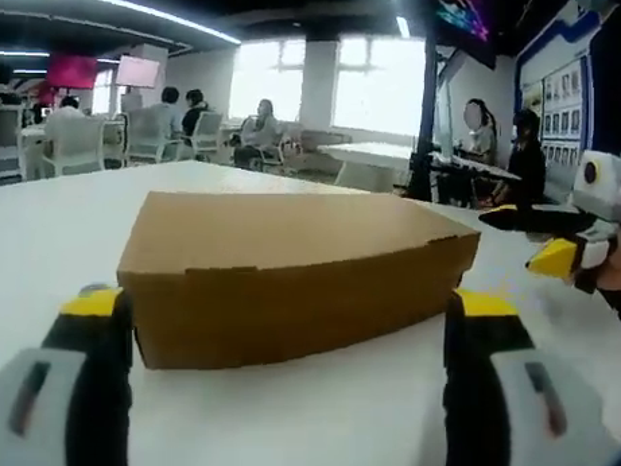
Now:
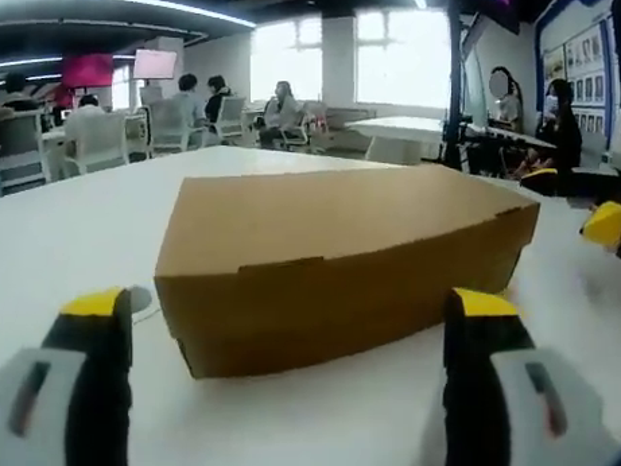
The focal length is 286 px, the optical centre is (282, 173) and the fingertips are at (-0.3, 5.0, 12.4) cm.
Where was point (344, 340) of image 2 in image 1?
[293, 343]
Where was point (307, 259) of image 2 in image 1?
[242, 267]
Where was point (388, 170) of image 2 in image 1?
[346, 195]
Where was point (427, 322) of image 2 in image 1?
[375, 332]
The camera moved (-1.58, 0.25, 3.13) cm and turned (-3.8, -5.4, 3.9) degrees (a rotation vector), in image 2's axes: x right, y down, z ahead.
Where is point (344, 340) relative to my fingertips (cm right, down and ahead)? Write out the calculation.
In image 1: (293, 343)
Lens distortion: too large to triangulate
Depth by eye ≈ 15.8 cm
Right of the camera ≈ 3.9 cm
Down from the camera ≈ 10.7 cm
From the fingertips = (right, down, depth) − fingertips = (3.9, 10.7, 15.8) − (-0.3, 5.0, 12.4) = (4.2, 5.7, 3.4) cm
Is that point where the fingertips would close? no
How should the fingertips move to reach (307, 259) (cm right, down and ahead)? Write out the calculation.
In image 1: (242, 267)
Lens distortion: too large to triangulate
Depth by eye ≈ 13.0 cm
Right of the camera = (x − centre x) × depth / focal length = (307 − 282) × 13.0 / 286 = 1.1 cm
Down from the camera = (y − centre y) × depth / focal length = (259 − 173) × 13.0 / 286 = 3.9 cm
From the fingertips = (right, down, depth) − fingertips = (1.1, 3.9, 13.0) − (-0.3, 5.0, 12.4) = (1.4, -1.1, 0.6) cm
Is that point where the fingertips would close? maybe
